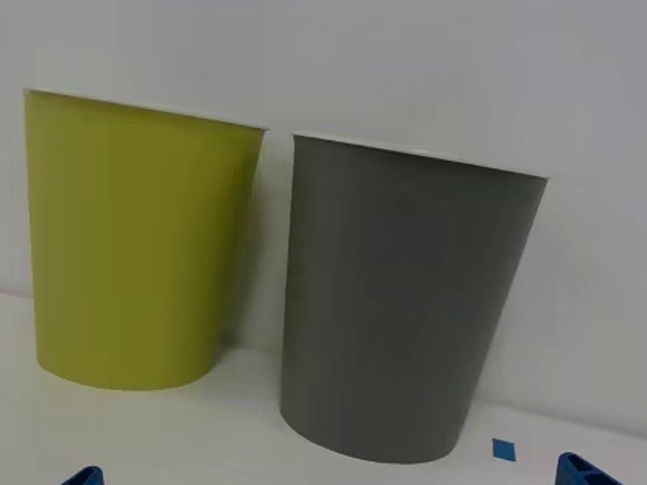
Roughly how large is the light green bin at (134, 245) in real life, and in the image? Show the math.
True size ≈ 22.5 cm
Edges: (99, 385), (145, 109)
Apparent size = sqrt((145 - 99)^2 + (385 - 109)^2) = 280 px
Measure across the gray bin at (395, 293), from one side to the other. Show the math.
True size ≈ 16.3 cm
Edges: (286, 287), (495, 325)
Apparent size = sqrt((495 - 286)^2 + (325 - 287)^2) = 212 px
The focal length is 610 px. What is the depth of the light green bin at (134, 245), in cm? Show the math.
Depth = focal length * true size / apparent size = 610 * 22.5 / 280 = 49.0 cm
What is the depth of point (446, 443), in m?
0.490
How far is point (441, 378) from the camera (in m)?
0.452
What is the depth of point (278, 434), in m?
0.484
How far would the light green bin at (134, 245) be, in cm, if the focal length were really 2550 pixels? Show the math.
Depth = focal length * true size / apparent size = 2550 * 22.5 / 280 = 204.9 cm
